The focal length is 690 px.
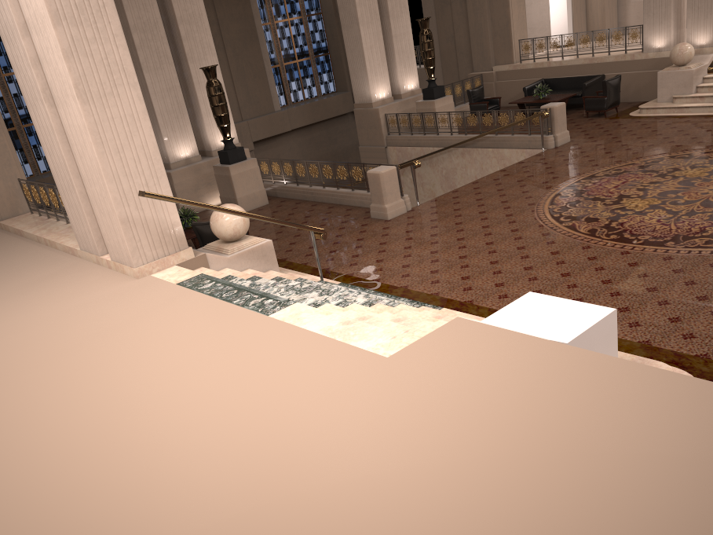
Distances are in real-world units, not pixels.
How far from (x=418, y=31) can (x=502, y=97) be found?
9439 millimetres

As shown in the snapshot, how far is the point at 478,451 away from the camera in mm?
3693

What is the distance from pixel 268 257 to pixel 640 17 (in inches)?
745

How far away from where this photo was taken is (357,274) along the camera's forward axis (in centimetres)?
960

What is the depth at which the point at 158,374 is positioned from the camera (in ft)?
17.7

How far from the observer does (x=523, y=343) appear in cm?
477

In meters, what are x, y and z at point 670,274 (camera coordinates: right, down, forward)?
(3.50, 0.08, 7.72)

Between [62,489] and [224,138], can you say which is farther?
[224,138]

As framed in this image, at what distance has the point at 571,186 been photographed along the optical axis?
38.5 ft

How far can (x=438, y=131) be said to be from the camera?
16.9 meters

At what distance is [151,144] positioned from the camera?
7846mm

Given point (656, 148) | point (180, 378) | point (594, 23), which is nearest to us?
point (180, 378)

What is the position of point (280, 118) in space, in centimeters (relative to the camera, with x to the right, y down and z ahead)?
(-254, -495, 2396)

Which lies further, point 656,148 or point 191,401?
point 656,148

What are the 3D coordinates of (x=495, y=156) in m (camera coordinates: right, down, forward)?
(3.07, -2.43, 15.67)

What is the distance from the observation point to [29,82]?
26.9ft

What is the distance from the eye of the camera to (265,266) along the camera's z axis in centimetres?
899

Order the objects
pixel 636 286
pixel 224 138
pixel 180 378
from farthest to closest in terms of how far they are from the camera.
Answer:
pixel 224 138 → pixel 636 286 → pixel 180 378

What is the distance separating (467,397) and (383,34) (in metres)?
15.8

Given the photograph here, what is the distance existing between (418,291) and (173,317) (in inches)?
128

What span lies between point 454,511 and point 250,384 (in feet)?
6.94

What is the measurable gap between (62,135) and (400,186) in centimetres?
563

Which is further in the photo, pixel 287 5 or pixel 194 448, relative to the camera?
pixel 287 5
